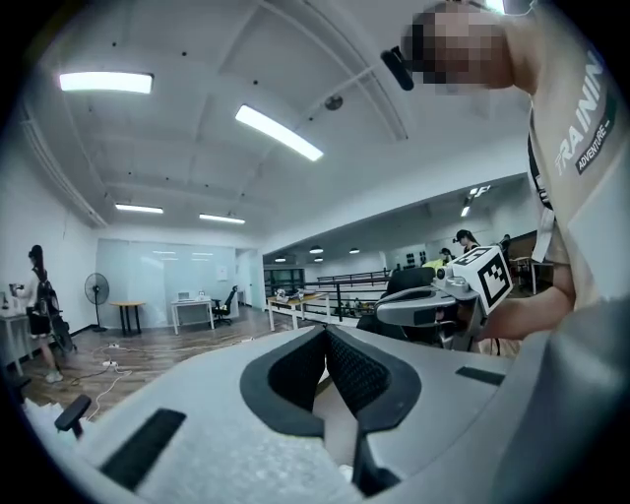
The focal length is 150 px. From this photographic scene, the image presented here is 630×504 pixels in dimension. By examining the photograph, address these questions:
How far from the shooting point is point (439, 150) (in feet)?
5.711

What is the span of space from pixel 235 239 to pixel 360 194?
4314 millimetres

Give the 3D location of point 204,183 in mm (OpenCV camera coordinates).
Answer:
(-3025, -1802, 3137)

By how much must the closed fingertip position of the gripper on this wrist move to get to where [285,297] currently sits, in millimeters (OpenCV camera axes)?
(-637, 811, 2588)

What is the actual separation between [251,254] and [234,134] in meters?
4.135

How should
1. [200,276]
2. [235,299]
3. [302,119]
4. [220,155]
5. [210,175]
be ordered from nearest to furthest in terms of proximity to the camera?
1. [302,119]
2. [220,155]
3. [210,175]
4. [200,276]
5. [235,299]

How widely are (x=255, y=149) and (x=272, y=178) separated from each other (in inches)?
35.54

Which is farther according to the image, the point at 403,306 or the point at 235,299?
the point at 235,299

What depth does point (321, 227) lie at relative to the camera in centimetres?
342.7

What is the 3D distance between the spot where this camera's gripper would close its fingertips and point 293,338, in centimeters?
3.4

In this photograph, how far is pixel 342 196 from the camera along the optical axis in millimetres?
3022

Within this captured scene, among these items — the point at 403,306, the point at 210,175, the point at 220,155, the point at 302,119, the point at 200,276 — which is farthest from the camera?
the point at 200,276

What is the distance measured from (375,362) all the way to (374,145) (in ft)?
11.144

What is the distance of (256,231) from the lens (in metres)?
5.327

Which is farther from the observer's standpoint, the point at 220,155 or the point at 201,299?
the point at 201,299

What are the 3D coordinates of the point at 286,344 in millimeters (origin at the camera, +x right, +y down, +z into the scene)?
(-19, 54, 78)

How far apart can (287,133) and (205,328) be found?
14.884 feet

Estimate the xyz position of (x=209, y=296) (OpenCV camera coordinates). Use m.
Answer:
(-3.169, 1.292, 3.619)

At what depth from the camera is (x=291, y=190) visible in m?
3.911

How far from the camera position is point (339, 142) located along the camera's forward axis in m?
2.438

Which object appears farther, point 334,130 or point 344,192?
point 344,192

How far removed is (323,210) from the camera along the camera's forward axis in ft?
11.050

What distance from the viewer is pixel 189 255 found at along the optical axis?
3656mm

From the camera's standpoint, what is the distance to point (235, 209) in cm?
436.0

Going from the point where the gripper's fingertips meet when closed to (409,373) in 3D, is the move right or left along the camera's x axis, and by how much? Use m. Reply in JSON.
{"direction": "right", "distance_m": 0.028}

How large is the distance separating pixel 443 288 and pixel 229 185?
4.543 metres

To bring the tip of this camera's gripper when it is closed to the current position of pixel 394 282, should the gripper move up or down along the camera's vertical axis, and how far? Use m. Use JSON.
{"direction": "down", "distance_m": 0.152}
